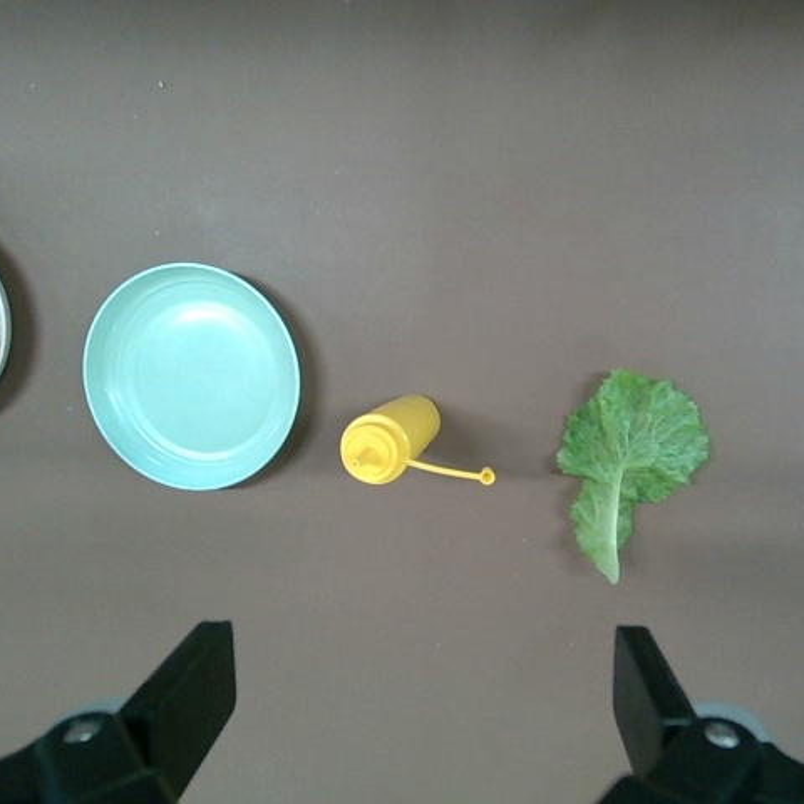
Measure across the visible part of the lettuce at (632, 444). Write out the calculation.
True span ≈ 14.3 cm
Opposite edges: (574, 524), (676, 386)
Span in the image = sqrt((676 - 574)^2 + (524 - 386)^2) = 172 px
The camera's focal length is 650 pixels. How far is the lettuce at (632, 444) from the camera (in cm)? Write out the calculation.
Depth = focal length * true span / span in the image = 650 * 14.3 / 172 = 54.0 cm
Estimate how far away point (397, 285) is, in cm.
55.9
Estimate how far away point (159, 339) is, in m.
0.58
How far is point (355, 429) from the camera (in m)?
0.43
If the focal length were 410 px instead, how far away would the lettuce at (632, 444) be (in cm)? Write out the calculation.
Depth = focal length * true span / span in the image = 410 * 14.3 / 172 = 34.1 cm
